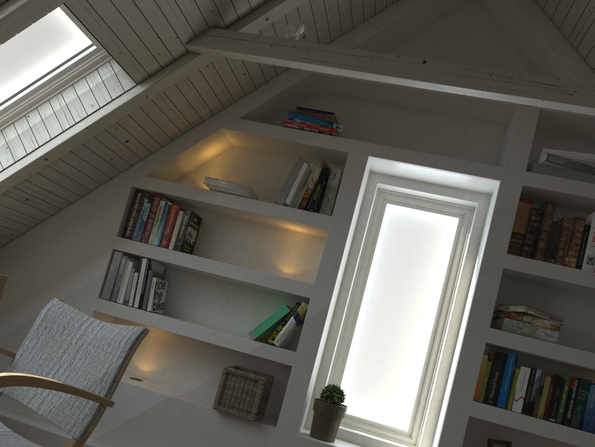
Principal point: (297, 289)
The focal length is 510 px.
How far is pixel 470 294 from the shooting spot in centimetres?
234

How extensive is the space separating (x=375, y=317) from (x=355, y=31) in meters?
1.41

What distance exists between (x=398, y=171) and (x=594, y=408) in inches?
53.1

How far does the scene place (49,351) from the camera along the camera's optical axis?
1607 mm

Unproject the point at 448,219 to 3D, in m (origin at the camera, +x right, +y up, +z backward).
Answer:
(0.79, 0.37, -2.65)

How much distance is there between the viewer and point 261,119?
2657 mm

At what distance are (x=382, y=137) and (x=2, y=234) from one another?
198 centimetres

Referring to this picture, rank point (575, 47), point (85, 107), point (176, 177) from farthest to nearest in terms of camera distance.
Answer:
point (176, 177), point (575, 47), point (85, 107)

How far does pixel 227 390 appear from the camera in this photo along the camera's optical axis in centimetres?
233

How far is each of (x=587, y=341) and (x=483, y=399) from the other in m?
0.57

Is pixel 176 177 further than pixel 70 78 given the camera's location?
Yes

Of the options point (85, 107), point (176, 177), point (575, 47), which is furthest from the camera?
point (176, 177)

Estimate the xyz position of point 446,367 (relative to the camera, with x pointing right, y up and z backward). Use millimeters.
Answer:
(701, -364, -2404)

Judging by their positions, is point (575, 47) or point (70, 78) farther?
point (575, 47)

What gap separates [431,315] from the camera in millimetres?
2604

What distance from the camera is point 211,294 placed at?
265cm

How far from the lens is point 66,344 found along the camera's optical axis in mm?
1596

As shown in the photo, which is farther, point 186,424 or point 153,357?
point 153,357

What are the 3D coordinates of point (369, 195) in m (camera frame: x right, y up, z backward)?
(0.36, 0.48, -2.58)

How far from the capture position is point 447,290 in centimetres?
254

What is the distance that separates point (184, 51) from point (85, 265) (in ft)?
3.79

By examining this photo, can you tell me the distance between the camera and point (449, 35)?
2.62 metres

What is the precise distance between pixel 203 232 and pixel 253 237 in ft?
0.90
